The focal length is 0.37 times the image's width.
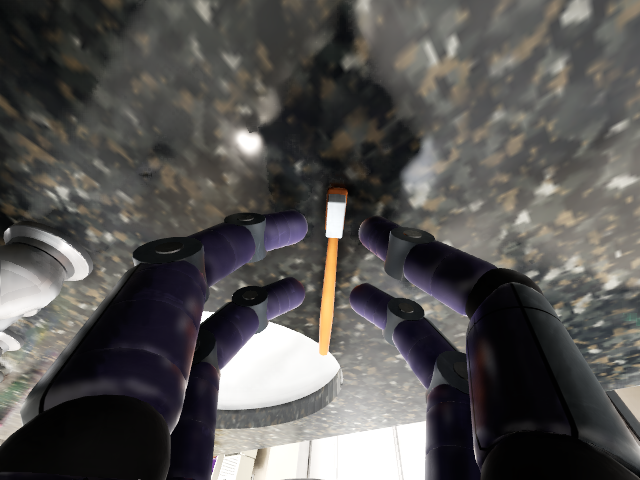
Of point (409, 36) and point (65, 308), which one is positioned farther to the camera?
point (65, 308)

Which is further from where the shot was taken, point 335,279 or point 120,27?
point 335,279

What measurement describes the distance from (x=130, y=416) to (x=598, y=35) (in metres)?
0.189

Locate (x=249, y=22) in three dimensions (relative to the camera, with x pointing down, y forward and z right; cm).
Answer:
(-9.2, 10.8, -3.0)

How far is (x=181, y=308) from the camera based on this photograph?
0.065 metres

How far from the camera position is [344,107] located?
0.125 metres

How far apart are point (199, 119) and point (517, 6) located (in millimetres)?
146

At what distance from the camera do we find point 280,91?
0.402 feet

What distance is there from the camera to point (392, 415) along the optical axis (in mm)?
362

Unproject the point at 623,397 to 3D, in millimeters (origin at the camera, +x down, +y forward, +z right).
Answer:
(526, 854, 1014)

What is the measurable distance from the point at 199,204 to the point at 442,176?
0.149 m

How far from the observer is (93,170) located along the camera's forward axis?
156 millimetres

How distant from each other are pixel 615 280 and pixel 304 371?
16.13 inches

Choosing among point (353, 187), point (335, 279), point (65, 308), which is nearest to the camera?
point (353, 187)

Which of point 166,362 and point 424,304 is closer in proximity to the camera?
point 166,362

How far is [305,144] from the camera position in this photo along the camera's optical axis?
0.450ft

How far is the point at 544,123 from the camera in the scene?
0.123 m

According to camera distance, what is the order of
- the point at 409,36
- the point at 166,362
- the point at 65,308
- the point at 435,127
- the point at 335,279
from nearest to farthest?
the point at 166,362
the point at 409,36
the point at 435,127
the point at 335,279
the point at 65,308

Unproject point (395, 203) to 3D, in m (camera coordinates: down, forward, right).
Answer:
(-0.022, 0.155, 0.046)

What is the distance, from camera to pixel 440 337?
118 millimetres

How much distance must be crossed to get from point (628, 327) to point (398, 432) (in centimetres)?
121.9

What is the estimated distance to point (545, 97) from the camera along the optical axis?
11.7cm

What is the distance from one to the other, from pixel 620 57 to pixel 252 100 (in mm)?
159
